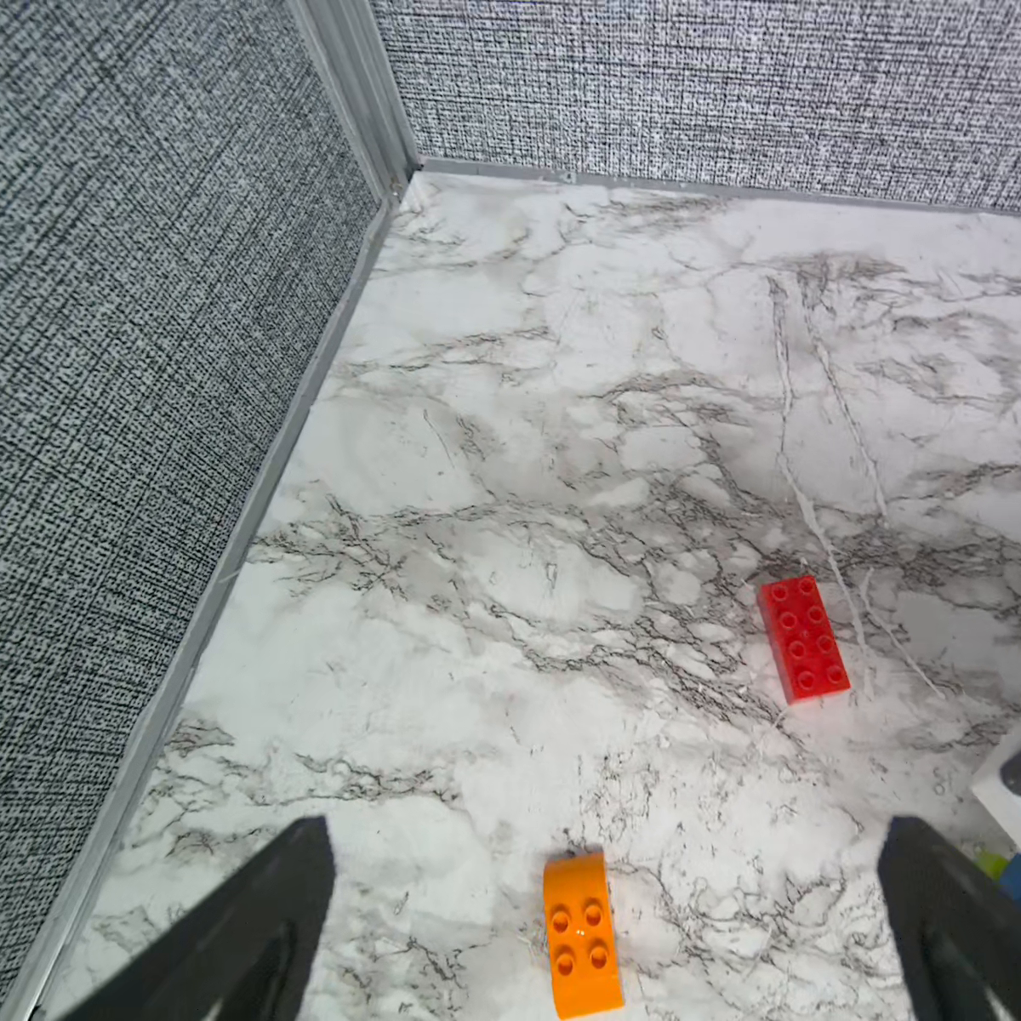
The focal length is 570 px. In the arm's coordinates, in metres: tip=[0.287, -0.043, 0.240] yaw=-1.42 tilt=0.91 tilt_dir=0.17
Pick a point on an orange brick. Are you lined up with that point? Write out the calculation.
Orange brick: at (586, 980)
Where the gripper would land if lowered vertically: (607, 820)
Gap right in the image ≈ -0.010 m
Gap up in the image ≈ -0.062 m
Image right, in the arm's axes = (cos(yaw), sin(yaw)) = (cos(-1.42), sin(-1.42)) = (0.150, -0.989)
Image up, in the arm's axes = (-sin(yaw), cos(yaw)) = (0.989, 0.150)
Move = gap right × image right + gap up × image up = -0.010 × (0.150, -0.989) + (-0.062) × (0.989, 0.150) = (-0.063, 0.001) m
New position = tip + move = (0.287, -0.043) + (-0.063, 0.001) = (0.224, -0.042) m
Length of the move = √((-0.063)² + 0.001²) = 0.063 m
Lined up (within 0.02 m)? 0.063 ≥ 0.02, so no
